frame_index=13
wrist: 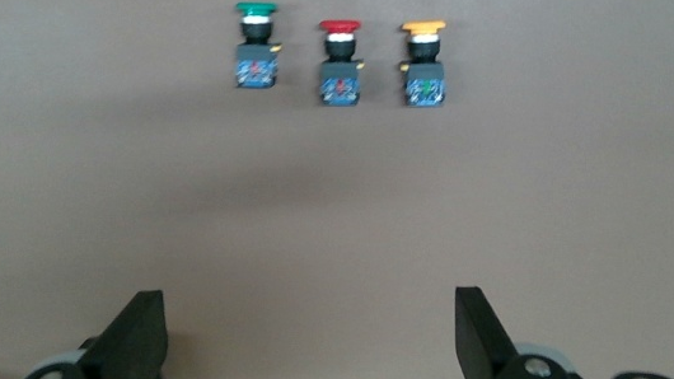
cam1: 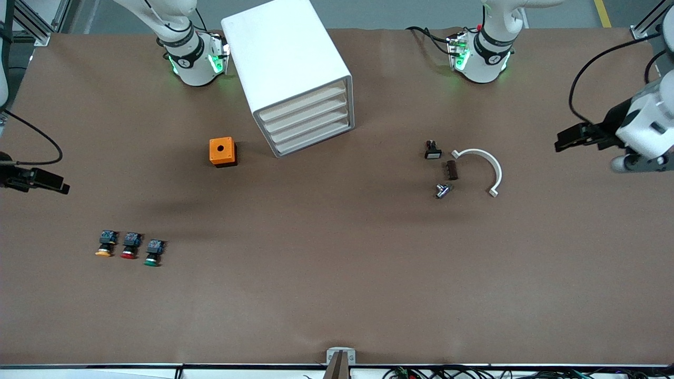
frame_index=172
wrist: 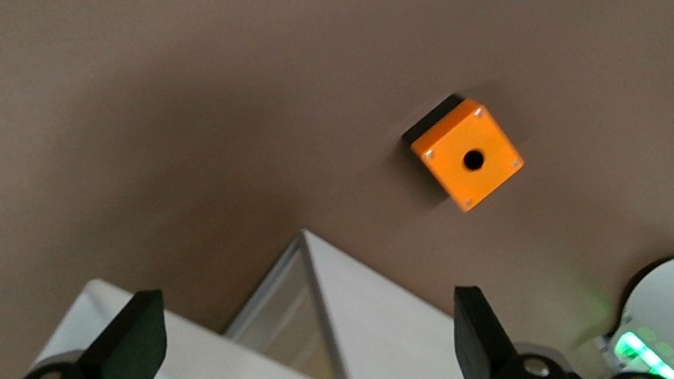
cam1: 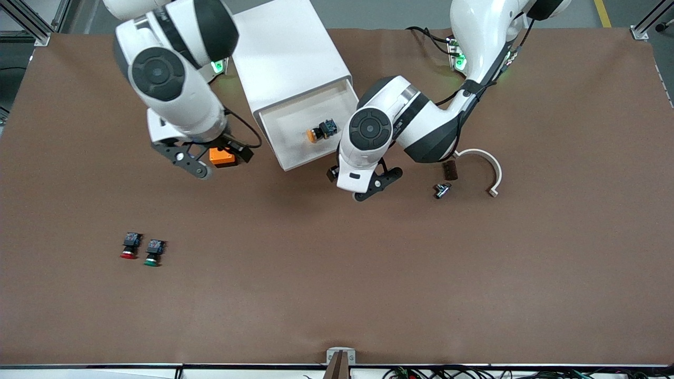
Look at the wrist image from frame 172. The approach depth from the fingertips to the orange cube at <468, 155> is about 12.0 inches.
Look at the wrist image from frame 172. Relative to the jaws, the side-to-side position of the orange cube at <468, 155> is 5.3 inches right.
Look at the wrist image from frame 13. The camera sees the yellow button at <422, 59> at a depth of 18.0 inches.
